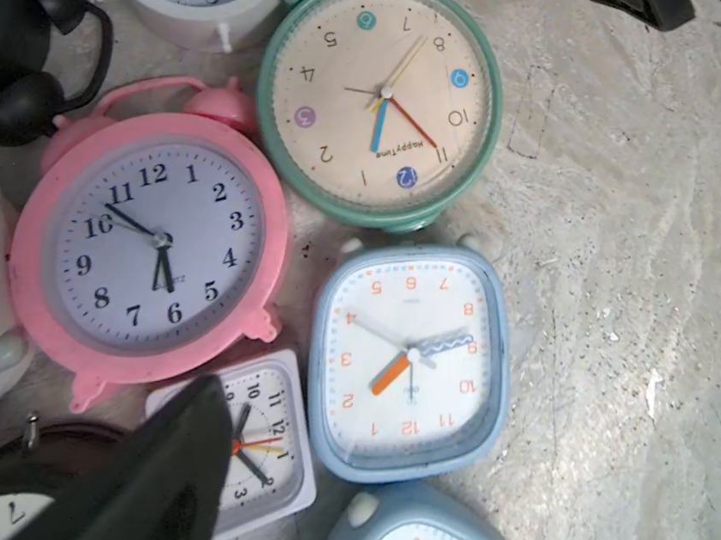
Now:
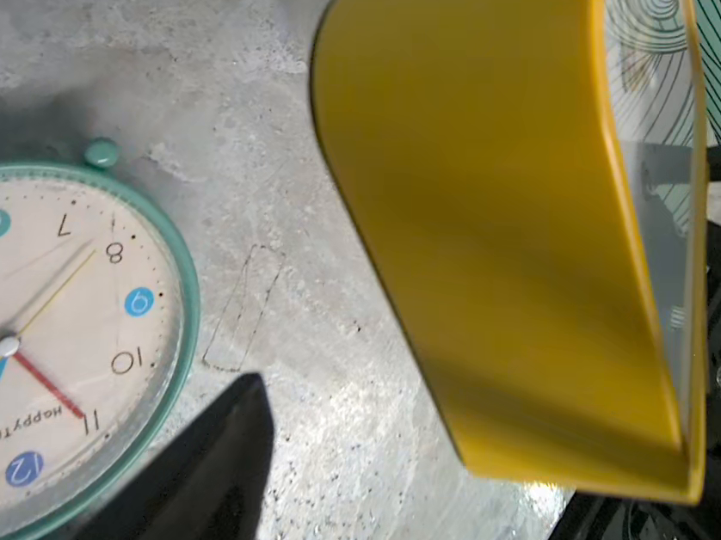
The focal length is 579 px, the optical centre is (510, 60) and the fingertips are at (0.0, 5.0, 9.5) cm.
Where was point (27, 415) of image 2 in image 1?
[403, 143]
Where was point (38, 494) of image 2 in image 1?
[417, 195]
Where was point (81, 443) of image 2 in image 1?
[438, 167]
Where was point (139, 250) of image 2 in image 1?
[454, 46]
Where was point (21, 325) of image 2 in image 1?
[391, 82]
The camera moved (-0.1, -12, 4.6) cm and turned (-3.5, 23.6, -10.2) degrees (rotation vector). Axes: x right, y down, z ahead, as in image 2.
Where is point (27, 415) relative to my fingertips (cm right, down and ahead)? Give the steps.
Match in image 1: (403, 143)
Lens distortion: small
With the camera's turn undone = (403, 143) rotated by (3.5, -23.6, 10.2) degrees = (108, 71)
Shift in y = 71 - 415 = -344 px
Pixels from centre = 71 - 60 = 11 px
Depth = (focal length · move down - pixels from centre · move ahead) / shift = (579 · (-12) - 11 · 4.6) / (-344) = (-6948 - 50.6) / (-344) = -6998.6 / (-344) = 20.3 cm
Right of the camera ≈ -17.0 cm
Down from the camera ≈ 11.7 cm
Offset = (right, down, depth) - fingertips = (-17.0, 11.7, 20.3) - (0.0, 5.0, 9.5) = (-17.0, 6.7, 10.8) cm
Between the fingers? no
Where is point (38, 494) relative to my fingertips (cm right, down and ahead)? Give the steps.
Match in image 1: (417, 195)
Lens distortion: small
With the camera's turn undone = (417, 195) rotated by (3.5, -23.6, 10.2) degrees = (117, 133)
Shift in y = 133 - 494 = -361 px
Pixels from centre = 133 - 60 = 73 px
Depth = (focal length · move down - pixels from centre · move ahead) / shift = (579 · (-12) - 73 · 4.6) / (-361) = (-6948 - 335.8) / (-361) = -7283.8 / (-361) = 20.2 cm
Right of the camera ≈ -16.5 cm
Down from the camera ≈ 14.2 cm
Offset = (right, down, depth) - fingertips = (-16.5, 14.2, 20.2) - (0.0, 5.0, 9.5) = (-16.5, 9.2, 10.7) cm
Between the fingers? no
